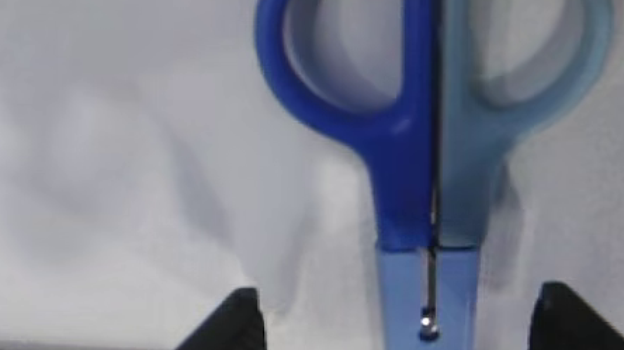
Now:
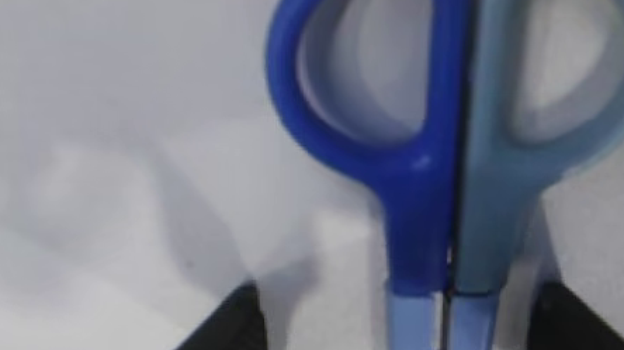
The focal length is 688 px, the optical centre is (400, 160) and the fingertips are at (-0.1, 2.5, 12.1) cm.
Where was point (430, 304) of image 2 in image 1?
[417, 260]
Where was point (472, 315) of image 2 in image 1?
[456, 268]
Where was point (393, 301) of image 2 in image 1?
[383, 259]
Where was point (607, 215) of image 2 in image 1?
[574, 170]
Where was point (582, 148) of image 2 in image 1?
[546, 107]
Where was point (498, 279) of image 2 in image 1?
[478, 233]
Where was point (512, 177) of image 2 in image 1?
[484, 136]
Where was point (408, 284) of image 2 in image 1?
[395, 241]
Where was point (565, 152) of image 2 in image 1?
[531, 111]
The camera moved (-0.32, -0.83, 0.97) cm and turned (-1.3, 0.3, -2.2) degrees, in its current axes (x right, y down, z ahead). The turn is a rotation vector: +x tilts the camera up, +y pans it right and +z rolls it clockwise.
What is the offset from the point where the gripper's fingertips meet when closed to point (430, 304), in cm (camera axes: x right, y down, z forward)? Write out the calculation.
In image 1: (417, 260)
Lens distortion: small
With the camera's turn undone = (417, 260) rotated by (1.3, -0.3, 2.2) degrees = (410, 245)
Disparity in y = 245 - 304 = -59 px
Pixels from centre = 245 - 160 = 85 px
Depth = (focal length · move down - pixels from centre · move ahead) / disparity = (688 · (-0.83) - 85 · 0.97) / (-59) = (-571.04 - 82.45) / (-59) = -653.49 / (-59) = 11.1 cm
Right of the camera = (x - centre x) · depth / focal length = (430 - 400) · 11.1 / 688 = 0.5 cm
Down from the camera = (y - centre y) · depth / focal length = (304 - 160) · 11.1 / 688 = 2.3 cm
From the fingertips = (right, down, depth) - fingertips = (0.5, 2.3, 11.1) - (-0.1, 2.5, 12.1) = (0.6, -0.2, -1.0) cm
Between the fingers? yes
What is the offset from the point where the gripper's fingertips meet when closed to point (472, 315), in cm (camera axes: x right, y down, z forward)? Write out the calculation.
In image 1: (456, 268)
Lens distortion: small
With the camera's turn undone = (456, 268) rotated by (1.3, -0.3, 2.2) degrees = (448, 254)
Disparity in y = 254 - 315 = -61 px
Pixels from centre = 254 - 160 = 94 px
Depth = (focal length · move down - pixels from centre · move ahead) / disparity = (688 · (-0.83) - 94 · 0.97) / (-61) = (-571.04 - 91.18) / (-61) = -662.22 / (-61) = 10.9 cm
Right of the camera = (x - centre x) · depth / focal length = (472 - 400) · 10.9 / 688 = 1.1 cm
Down from the camera = (y - centre y) · depth / focal length = (315 - 160) · 10.9 / 688 = 2.5 cm
From the fingertips = (right, down, depth) - fingertips = (1.1, 2.5, 10.9) - (-0.1, 2.5, 12.1) = (1.2, 0.0, -1.2) cm
Between the fingers? yes
